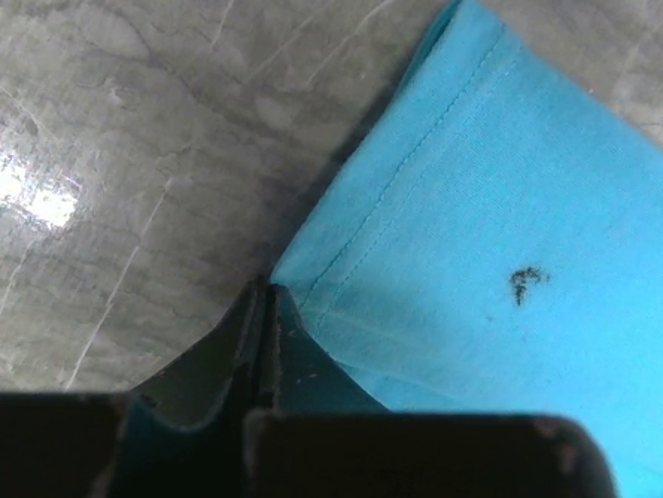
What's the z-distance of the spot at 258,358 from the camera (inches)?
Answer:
3.9 in.
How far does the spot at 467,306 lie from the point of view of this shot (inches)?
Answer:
6.5 in.
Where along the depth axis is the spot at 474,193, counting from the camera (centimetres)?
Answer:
15.3 cm.
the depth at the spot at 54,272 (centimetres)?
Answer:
13.7 cm.
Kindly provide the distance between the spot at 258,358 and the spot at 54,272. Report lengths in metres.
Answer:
0.068 m.
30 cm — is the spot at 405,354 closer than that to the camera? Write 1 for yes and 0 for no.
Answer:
1
